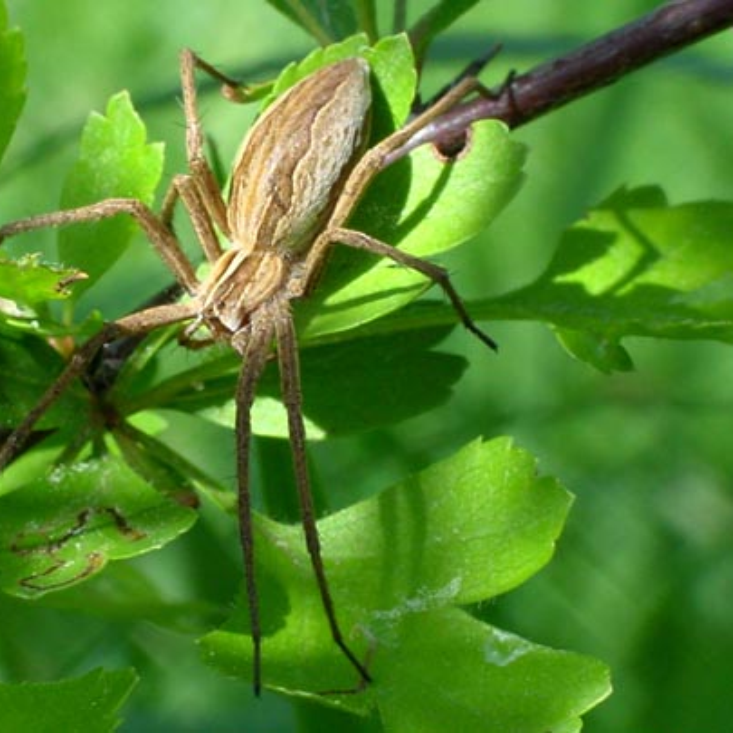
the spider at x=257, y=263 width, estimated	2.3cm
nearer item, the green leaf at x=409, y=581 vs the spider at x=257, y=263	the green leaf
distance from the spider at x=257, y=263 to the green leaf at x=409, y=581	2.5cm
